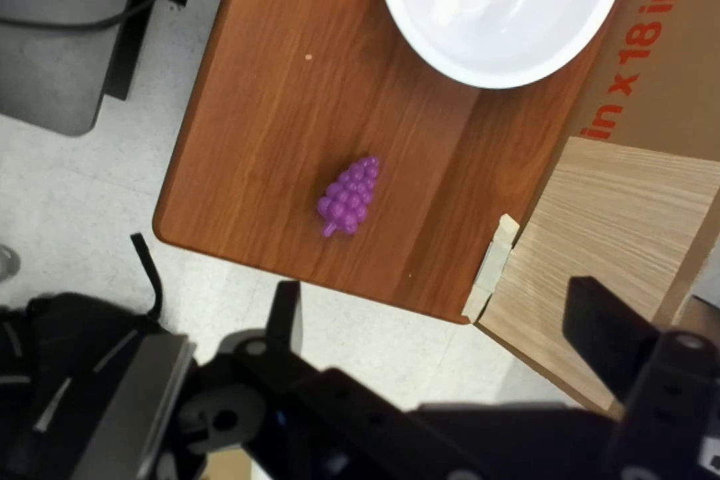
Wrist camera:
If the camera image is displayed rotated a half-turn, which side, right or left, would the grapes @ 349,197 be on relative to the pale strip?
Right.
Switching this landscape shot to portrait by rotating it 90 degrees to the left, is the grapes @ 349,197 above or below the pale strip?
Below.
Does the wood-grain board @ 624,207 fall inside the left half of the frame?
No.
